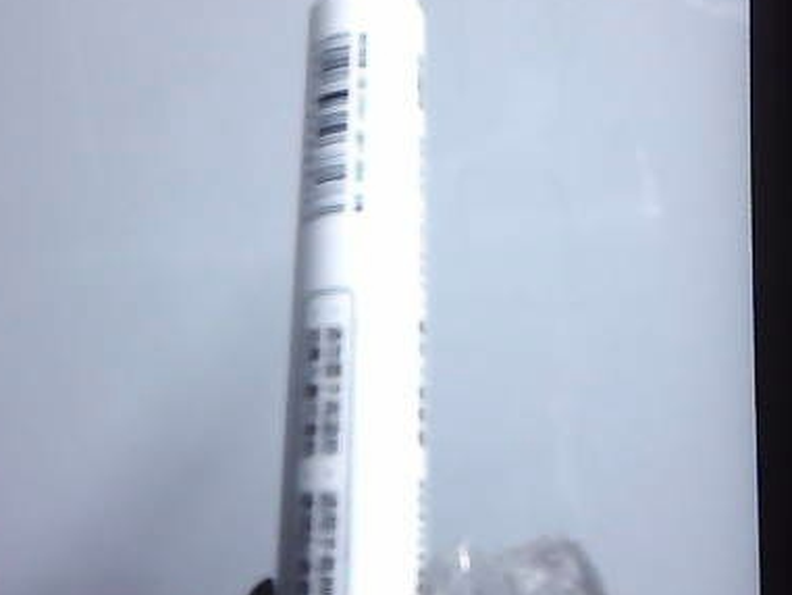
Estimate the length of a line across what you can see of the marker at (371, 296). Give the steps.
True span ≈ 1.4 cm
Edges: (295, 293), (424, 299)
Apparent span = √((424 − 295)² + (299 − 293)²) = 129 px
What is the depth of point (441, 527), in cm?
47.3
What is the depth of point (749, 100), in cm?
39.2
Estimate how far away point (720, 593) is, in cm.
46.4
